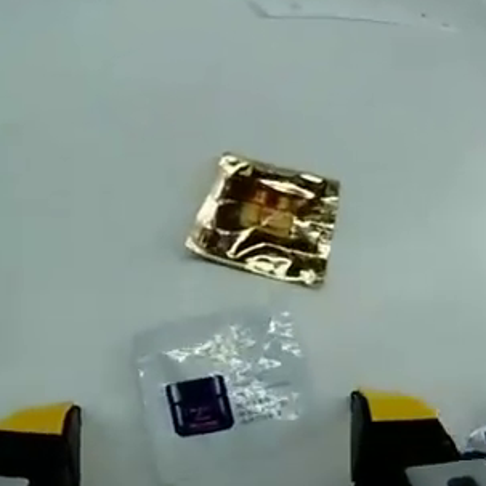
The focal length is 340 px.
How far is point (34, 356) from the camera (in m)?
0.130
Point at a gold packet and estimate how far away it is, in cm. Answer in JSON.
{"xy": [263, 222], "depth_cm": 15.6}
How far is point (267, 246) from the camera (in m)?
0.150
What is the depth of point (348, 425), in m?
0.111
